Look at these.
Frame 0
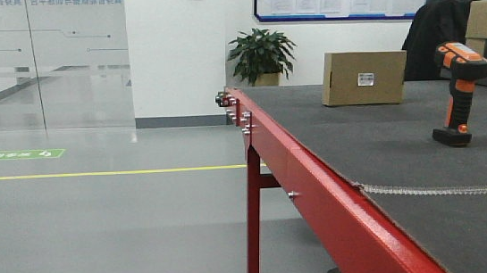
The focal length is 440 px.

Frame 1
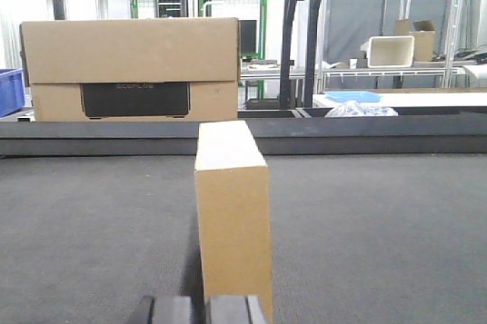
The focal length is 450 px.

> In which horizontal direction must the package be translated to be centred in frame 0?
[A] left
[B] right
A
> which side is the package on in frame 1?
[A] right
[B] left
B
